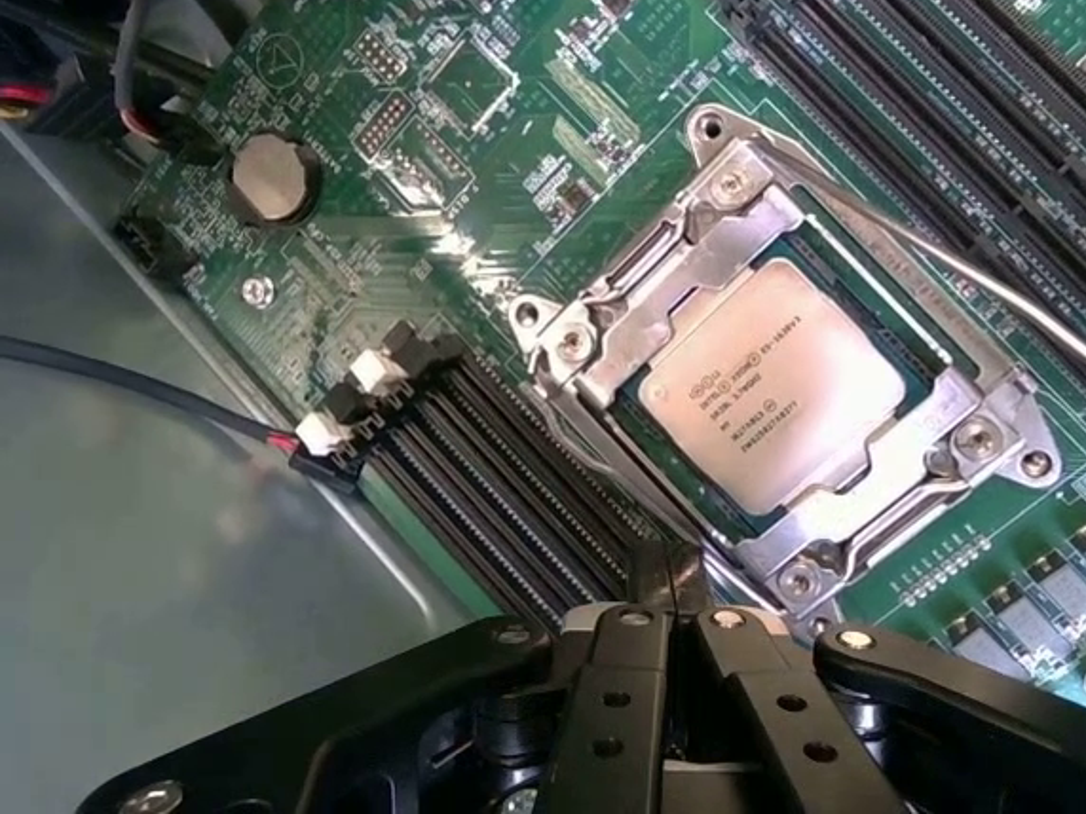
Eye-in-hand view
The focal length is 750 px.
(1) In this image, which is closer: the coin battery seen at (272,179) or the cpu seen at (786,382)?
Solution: cpu
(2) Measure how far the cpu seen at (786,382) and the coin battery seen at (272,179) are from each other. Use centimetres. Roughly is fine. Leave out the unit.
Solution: 13
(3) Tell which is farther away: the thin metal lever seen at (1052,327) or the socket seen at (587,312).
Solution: socket
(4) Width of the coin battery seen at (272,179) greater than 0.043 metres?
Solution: no
